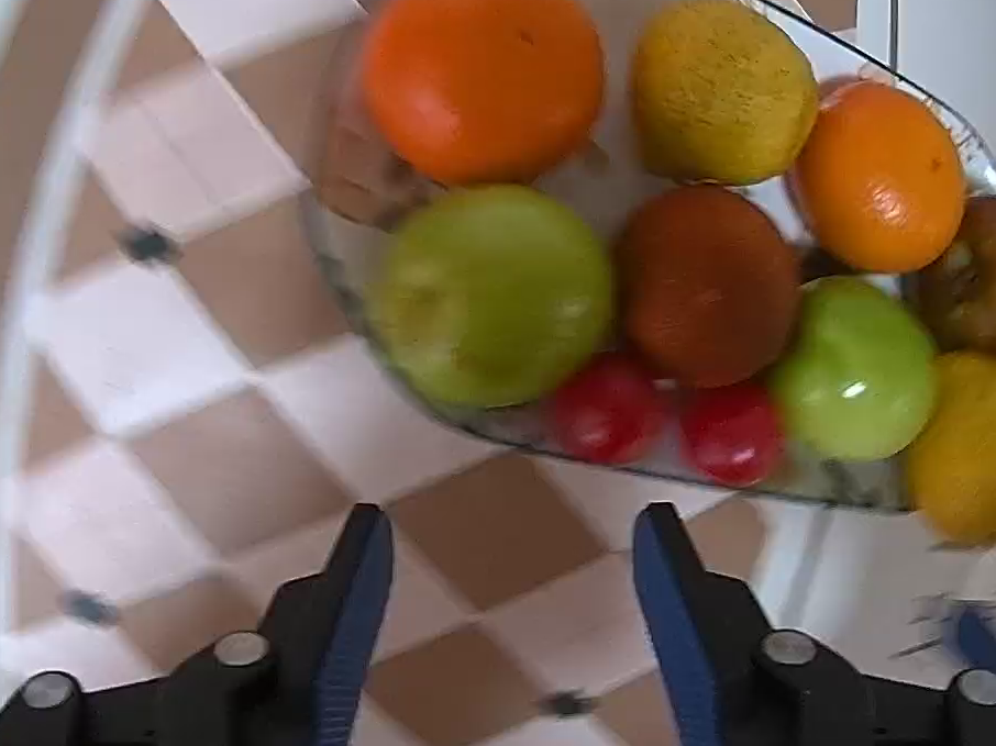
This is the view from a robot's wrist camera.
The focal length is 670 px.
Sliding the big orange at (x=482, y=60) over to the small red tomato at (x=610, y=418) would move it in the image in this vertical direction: down.
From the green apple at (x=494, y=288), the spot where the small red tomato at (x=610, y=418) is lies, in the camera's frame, 1.1 inches to the right, 1.2 inches down and 1.0 inches forward.
